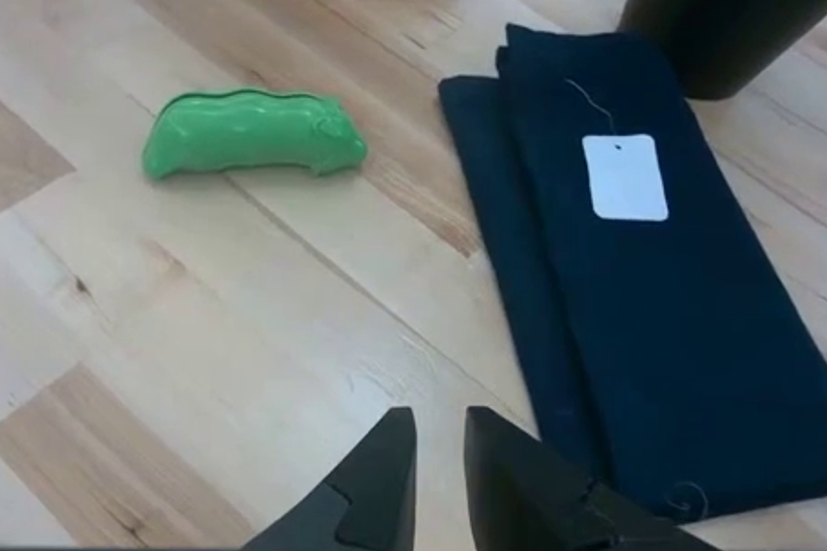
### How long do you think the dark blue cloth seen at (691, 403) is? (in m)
0.229 m

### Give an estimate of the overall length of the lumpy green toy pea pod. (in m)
0.084 m

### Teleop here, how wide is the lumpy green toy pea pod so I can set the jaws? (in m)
0.031 m

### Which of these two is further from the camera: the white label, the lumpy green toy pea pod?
The white label

